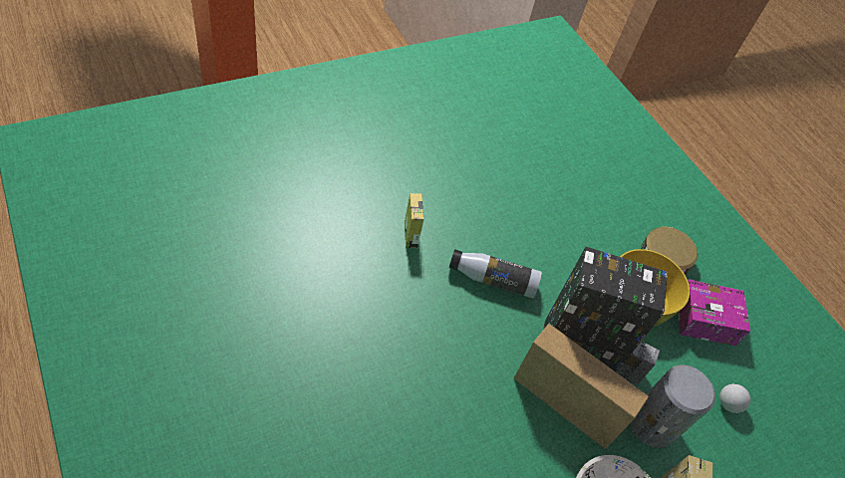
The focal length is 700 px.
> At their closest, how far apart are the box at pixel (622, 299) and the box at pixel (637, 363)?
0.6 centimetres
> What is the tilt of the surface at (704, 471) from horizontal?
0 deg
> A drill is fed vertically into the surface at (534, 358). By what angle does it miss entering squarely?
90 deg
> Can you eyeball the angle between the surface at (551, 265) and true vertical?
90 deg
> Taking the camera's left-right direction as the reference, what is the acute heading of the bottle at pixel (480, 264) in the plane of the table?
16 deg
